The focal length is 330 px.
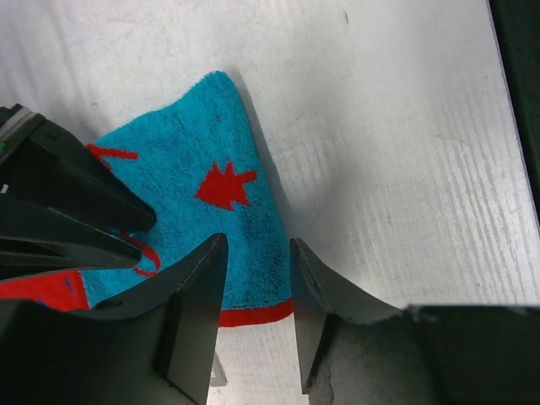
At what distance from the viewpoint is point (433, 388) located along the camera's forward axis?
3.0 centimetres

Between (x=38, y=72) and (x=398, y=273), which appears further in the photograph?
(x=38, y=72)

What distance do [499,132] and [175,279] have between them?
148 mm

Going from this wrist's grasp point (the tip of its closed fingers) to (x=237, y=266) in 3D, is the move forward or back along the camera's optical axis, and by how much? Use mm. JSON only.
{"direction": "forward", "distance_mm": 36}

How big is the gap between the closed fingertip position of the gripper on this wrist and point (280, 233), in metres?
0.032

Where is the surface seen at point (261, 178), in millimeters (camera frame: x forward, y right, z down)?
(178, -3, -15)

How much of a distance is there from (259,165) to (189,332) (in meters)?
0.109

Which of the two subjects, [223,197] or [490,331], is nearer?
[490,331]

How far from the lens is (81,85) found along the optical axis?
220 millimetres

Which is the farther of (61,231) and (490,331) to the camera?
(61,231)

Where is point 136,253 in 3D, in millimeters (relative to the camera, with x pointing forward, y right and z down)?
(184, -74, 26)

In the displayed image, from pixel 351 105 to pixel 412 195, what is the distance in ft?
0.174

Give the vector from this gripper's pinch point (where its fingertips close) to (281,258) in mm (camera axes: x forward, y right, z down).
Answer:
(28, 12, 11)

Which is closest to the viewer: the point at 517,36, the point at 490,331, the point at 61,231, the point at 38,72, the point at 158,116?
the point at 490,331

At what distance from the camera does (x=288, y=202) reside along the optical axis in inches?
7.20

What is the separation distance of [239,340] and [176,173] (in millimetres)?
110

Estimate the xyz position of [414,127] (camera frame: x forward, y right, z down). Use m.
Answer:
(0.156, 0.069, -0.037)

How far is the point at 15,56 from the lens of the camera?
237 mm

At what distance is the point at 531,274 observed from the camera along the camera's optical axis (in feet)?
0.487

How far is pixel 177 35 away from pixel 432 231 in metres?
0.175

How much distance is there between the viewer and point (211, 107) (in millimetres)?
176

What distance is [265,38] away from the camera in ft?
0.569

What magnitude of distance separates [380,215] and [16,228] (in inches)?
6.75

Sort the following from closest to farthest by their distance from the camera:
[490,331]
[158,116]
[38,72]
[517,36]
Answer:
[490,331], [517,36], [158,116], [38,72]

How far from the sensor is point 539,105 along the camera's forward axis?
0.454 ft

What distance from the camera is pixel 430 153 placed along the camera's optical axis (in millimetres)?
155

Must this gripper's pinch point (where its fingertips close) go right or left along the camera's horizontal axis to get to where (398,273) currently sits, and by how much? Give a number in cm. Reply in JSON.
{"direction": "right", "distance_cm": 7.2}
